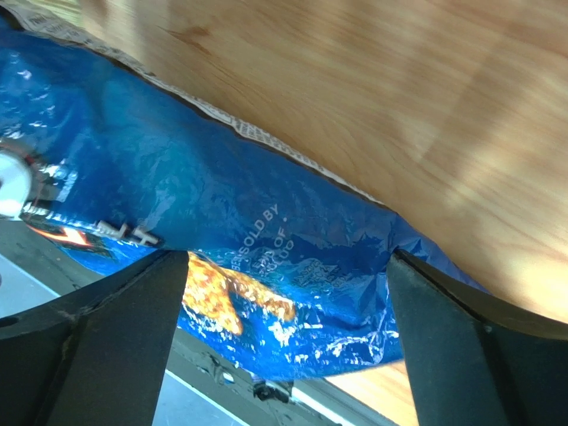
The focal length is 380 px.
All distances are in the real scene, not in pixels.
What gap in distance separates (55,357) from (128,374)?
0.035 metres

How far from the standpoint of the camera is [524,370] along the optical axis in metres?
0.063

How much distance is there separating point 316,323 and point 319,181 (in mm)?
63

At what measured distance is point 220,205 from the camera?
0.117m

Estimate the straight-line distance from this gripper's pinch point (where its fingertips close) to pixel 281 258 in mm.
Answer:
20

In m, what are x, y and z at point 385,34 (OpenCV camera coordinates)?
(0.037, -0.065, 0.139)

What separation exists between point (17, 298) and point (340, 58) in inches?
22.88

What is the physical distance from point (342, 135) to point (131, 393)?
0.413ft

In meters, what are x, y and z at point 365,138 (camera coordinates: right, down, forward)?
(0.035, -0.032, 0.166)

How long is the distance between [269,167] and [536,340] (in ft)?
0.306

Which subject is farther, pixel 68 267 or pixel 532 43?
pixel 68 267

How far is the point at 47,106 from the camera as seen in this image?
9.4 cm

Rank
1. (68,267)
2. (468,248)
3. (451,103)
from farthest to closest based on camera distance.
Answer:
(68,267) > (468,248) > (451,103)

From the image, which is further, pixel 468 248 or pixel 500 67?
pixel 468 248

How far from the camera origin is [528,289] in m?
0.169

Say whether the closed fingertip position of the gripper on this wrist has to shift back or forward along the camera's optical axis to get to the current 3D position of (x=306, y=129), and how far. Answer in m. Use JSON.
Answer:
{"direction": "forward", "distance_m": 0.027}

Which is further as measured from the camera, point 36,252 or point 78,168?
point 36,252

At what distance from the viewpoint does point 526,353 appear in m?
0.062

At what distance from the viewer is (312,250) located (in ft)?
0.442

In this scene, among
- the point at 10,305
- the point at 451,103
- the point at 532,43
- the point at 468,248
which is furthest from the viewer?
the point at 10,305

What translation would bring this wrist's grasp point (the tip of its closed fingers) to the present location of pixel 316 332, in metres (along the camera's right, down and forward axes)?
(0.014, 0.036, 0.018)

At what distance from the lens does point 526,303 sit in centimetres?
17.4

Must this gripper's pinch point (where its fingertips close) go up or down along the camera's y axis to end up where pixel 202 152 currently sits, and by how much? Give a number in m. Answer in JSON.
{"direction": "up", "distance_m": 0.035}

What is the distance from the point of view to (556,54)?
0.119 metres

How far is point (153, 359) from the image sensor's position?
11.9cm

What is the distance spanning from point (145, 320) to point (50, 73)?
0.071 meters

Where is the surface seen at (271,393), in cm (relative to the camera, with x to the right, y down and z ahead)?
(-1.0, 15.3, 32.3)
